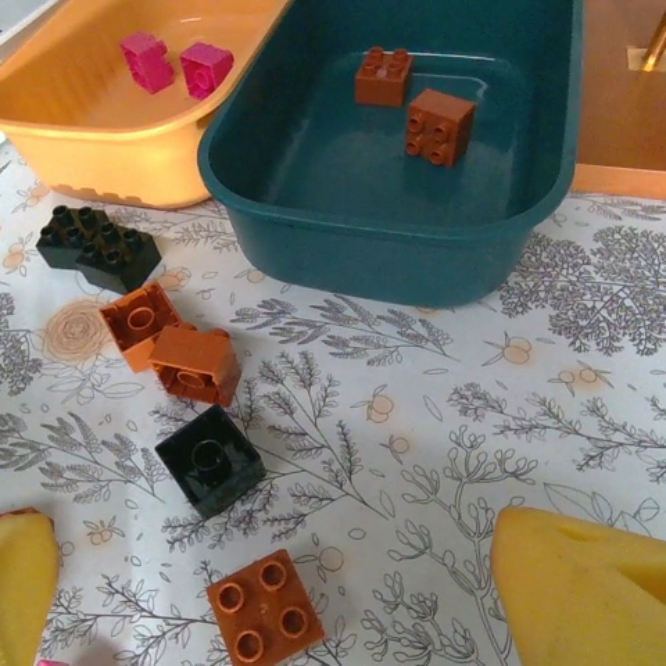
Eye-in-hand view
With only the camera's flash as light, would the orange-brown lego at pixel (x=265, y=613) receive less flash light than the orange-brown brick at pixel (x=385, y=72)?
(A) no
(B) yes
(A)
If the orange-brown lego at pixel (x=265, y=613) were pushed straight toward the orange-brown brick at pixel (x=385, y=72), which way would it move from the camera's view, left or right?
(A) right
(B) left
(A)
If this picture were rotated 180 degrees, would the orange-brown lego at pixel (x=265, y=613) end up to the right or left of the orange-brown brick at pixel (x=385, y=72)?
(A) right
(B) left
(A)
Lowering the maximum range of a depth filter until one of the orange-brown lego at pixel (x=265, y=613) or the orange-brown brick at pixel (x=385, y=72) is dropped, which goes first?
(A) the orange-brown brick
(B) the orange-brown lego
(A)
